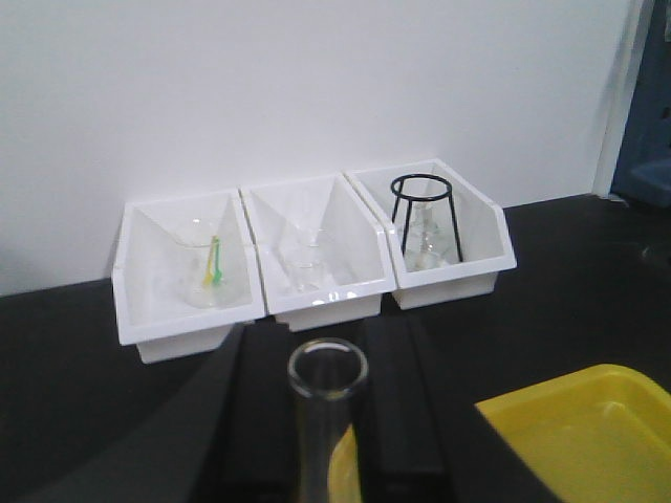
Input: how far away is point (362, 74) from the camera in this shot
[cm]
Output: 72
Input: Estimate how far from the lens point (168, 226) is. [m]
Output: 0.73
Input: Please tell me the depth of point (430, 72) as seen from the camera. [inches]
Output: 29
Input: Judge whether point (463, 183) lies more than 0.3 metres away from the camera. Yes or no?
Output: Yes
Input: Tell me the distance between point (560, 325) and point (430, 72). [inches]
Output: 15
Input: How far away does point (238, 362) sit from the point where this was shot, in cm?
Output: 10
